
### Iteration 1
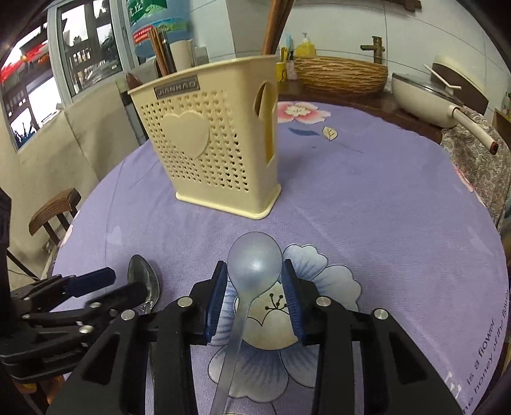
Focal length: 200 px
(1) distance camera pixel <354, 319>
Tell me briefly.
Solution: The camera is separated from pixel <354, 319> by 0.065 m.
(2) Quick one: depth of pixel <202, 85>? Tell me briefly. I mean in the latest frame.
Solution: The distance from the camera to pixel <202, 85> is 0.115 m.
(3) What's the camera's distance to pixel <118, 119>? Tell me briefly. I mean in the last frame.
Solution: Along the camera's viewing axis, pixel <118, 119> is 0.721 m out.

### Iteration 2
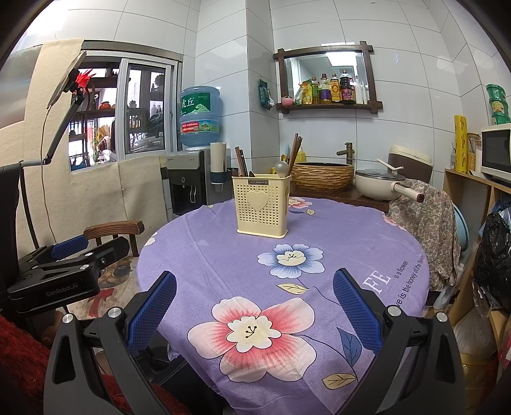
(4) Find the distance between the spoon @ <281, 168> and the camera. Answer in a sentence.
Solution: The distance between the lens and the spoon @ <281, 168> is 0.479 m.
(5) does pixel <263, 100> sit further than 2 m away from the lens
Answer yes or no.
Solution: No
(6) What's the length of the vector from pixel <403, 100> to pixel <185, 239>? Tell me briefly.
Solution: Straight-line distance, pixel <403, 100> to pixel <185, 239>: 1.497 m.
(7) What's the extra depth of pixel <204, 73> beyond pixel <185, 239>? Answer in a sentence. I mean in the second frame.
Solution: Measured from the camera, pixel <204, 73> sits behind pixel <185, 239> by 0.651 m.
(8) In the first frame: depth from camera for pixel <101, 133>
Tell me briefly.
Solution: The scene depth at pixel <101, 133> is 0.667 m.
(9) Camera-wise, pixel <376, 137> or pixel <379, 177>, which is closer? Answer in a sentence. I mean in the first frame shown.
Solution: Between pixel <376, 137> and pixel <379, 177>, the lens is nearest to pixel <379, 177>.
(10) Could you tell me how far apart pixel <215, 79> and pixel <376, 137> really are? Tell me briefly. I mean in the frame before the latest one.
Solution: The Euclidean distance from pixel <215, 79> to pixel <376, 137> measures 0.329 m.
